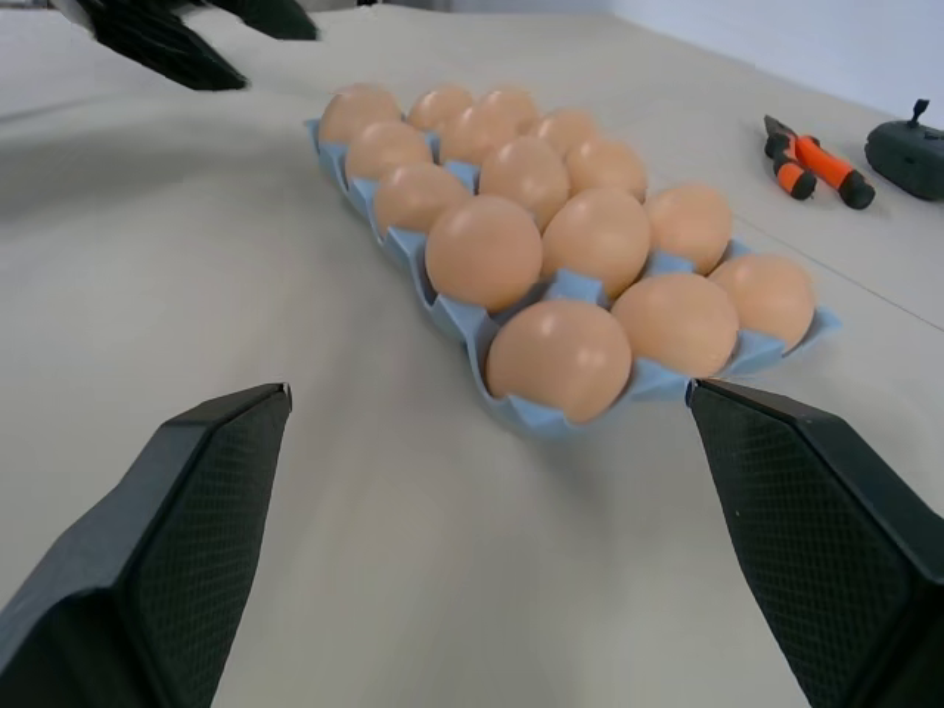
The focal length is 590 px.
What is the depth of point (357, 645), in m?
0.137
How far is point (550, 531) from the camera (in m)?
0.169
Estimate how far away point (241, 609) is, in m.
0.079
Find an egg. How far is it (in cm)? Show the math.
Location: (562, 354)
Endpoints: (496, 335), (628, 378)
Span in pixels = sqrt((628 - 496)**2 + (378 - 335)**2) = 139 px
Real span ~ 4.3 cm
Depth = focal length * real span / span in pixels = 590 * 4.3 / 139 = 18.3 cm
